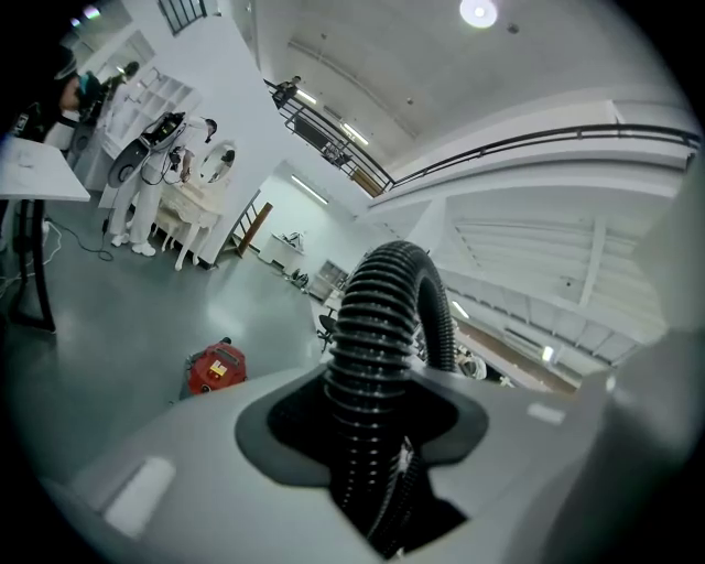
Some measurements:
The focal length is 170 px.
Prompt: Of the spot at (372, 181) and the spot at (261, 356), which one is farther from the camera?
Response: The spot at (372, 181).

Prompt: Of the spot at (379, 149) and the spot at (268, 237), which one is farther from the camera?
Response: The spot at (379, 149).

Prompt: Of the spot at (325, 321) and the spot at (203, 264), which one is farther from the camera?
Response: The spot at (325, 321).

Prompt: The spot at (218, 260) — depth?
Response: 2.28 m.

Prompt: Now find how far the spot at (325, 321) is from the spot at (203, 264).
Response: 2.11 m.

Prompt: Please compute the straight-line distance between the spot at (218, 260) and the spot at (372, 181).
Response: 3.94 m.

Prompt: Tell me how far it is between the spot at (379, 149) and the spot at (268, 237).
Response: 5.79 m.

